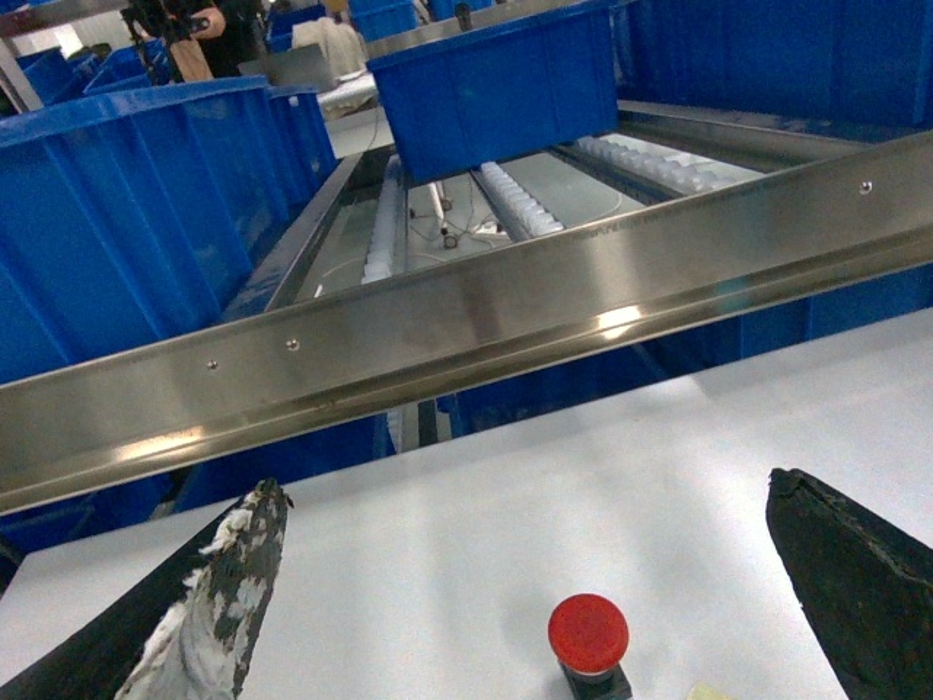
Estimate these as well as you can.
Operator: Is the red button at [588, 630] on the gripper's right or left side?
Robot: right
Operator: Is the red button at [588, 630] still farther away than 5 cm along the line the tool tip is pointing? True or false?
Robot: true
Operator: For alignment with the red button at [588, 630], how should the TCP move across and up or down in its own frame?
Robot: 4.4 cm to the right and 18.3 cm down
